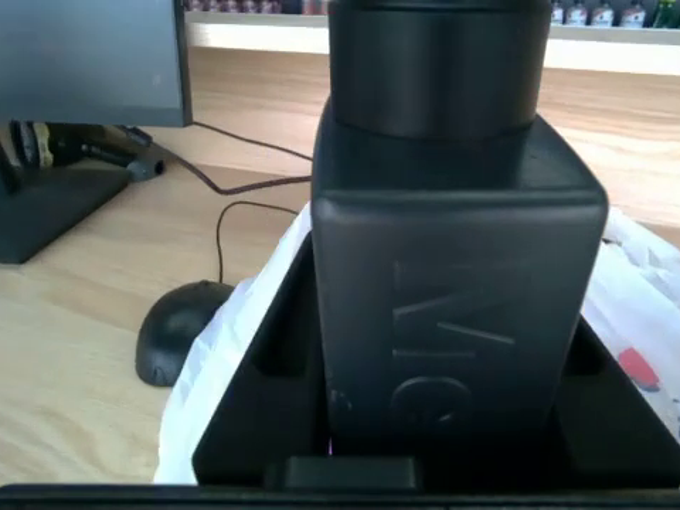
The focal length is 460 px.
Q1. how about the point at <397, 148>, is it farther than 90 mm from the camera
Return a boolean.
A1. False

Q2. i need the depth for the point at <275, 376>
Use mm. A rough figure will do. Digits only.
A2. 80

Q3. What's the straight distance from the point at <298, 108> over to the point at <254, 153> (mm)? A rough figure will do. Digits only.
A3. 83

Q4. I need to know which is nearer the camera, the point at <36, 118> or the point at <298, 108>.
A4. point at <36, 118>

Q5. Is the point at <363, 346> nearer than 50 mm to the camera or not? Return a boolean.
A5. False

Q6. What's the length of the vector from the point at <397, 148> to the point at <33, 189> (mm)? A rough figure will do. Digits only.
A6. 587

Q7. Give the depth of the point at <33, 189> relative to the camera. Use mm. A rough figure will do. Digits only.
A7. 535

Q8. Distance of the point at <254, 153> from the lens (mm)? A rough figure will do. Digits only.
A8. 568

